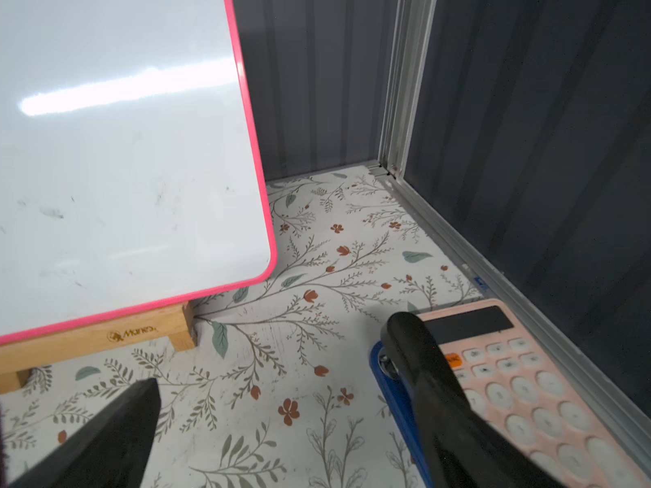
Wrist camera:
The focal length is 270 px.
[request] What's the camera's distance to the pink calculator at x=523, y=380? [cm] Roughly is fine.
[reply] 22
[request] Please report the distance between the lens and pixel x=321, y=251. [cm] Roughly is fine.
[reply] 33
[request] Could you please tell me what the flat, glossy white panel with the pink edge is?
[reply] A small whiteboard
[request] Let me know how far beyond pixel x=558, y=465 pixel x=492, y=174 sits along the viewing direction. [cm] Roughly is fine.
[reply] 18
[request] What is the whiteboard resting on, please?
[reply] A wooden stand
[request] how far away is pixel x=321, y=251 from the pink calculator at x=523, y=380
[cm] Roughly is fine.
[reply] 20
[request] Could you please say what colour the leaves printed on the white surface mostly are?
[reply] Grey-green
